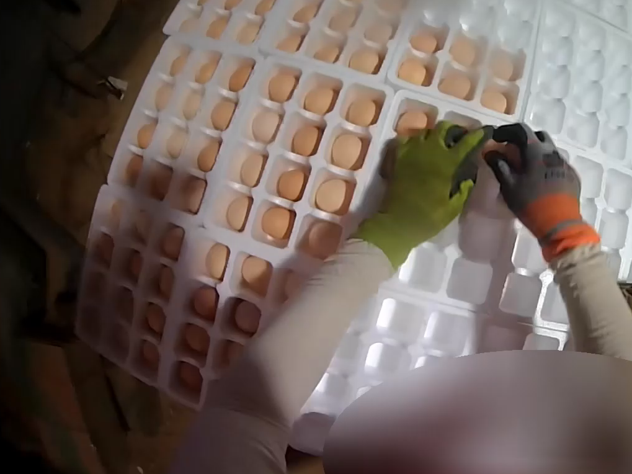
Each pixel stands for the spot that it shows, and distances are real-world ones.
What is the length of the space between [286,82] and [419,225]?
0.919 feet

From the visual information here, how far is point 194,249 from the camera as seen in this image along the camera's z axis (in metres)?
0.479

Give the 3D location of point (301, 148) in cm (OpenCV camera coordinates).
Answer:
(-2.1, -11.5, 49.3)

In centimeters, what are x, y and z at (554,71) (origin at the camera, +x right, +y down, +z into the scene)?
(32.1, -22.8, 41.2)

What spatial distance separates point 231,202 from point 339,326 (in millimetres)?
251

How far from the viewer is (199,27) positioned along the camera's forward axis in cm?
51.0

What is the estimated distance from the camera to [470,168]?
0.380 m

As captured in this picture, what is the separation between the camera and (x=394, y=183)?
38.2cm

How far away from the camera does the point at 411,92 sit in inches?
17.39

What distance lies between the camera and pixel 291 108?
1.528 ft

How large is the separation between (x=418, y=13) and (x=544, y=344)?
0.507 meters

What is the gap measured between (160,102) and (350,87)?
287 millimetres

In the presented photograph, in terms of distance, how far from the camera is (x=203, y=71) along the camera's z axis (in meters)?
0.512

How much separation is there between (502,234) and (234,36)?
472 millimetres

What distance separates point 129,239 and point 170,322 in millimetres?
130

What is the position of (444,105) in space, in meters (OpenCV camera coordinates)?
(0.156, -0.164, 0.433)

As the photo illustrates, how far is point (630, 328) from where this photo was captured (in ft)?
0.785

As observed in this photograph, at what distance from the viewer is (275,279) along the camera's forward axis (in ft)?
1.509
